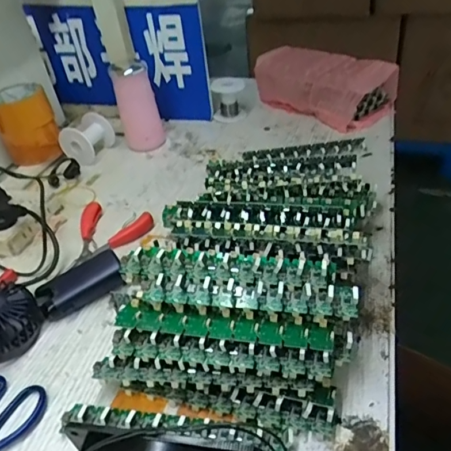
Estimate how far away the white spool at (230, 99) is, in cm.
83.8
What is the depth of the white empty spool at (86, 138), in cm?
75.3
